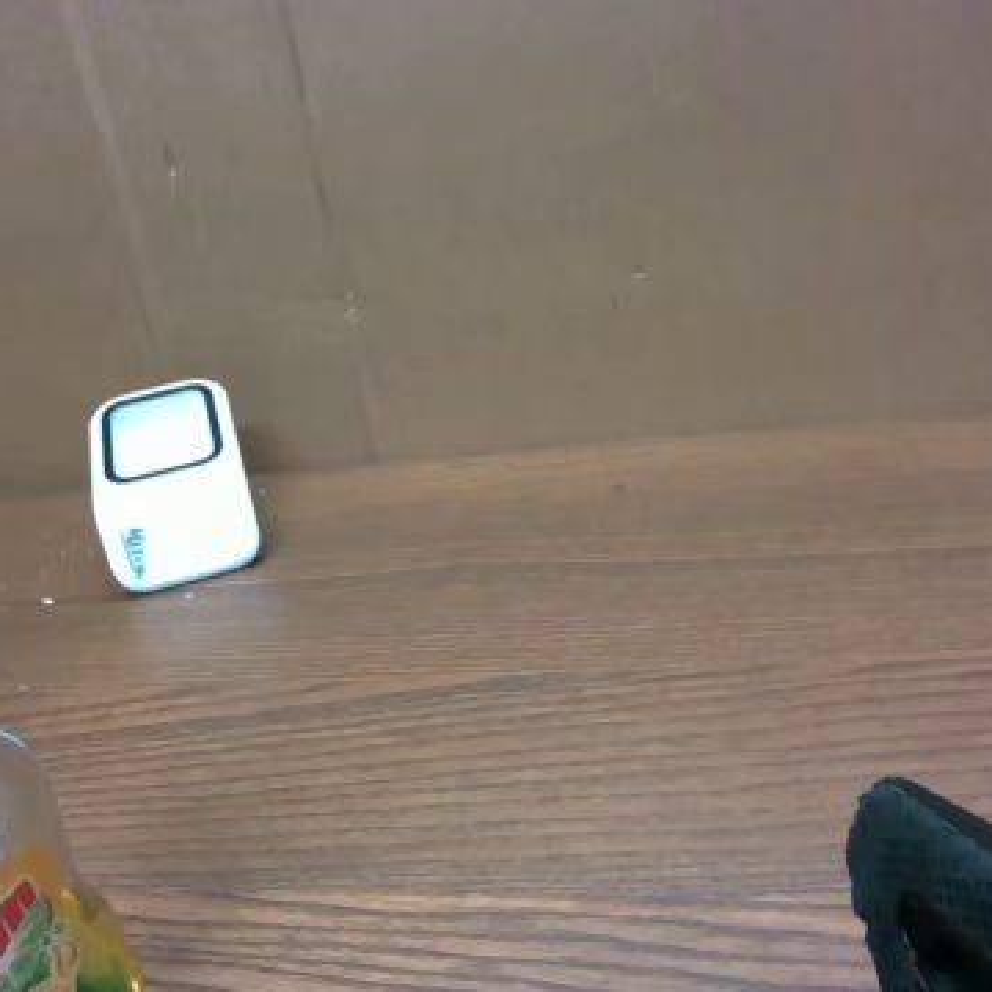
From where the picture was taken, the scanner is about 53 centimeters away.
In reality, the scanner is 9 centimeters wide.
